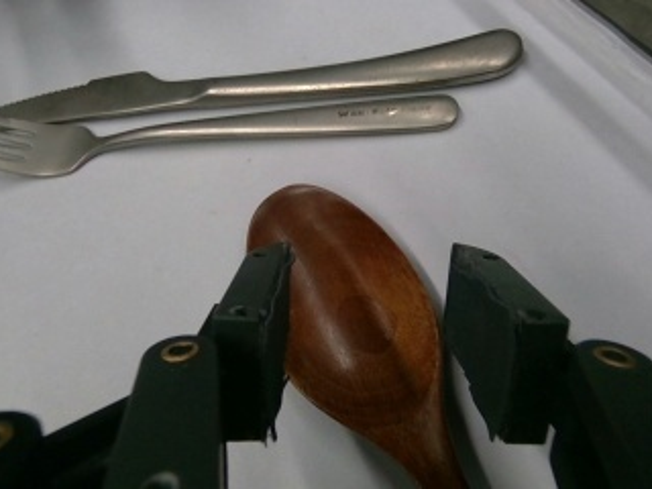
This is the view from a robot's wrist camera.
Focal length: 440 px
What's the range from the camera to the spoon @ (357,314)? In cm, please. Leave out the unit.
10.5
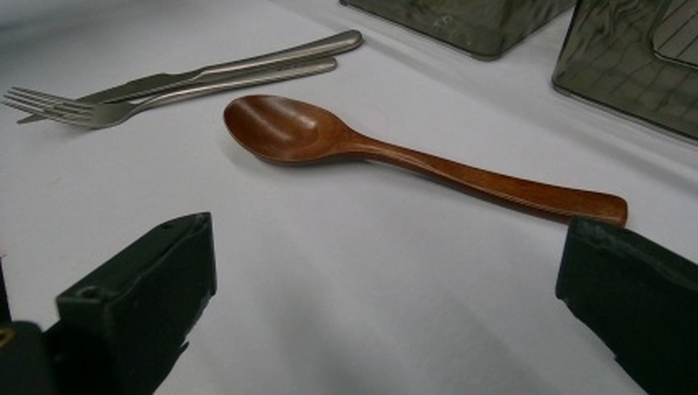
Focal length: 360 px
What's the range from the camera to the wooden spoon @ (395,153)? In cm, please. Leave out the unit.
15.8
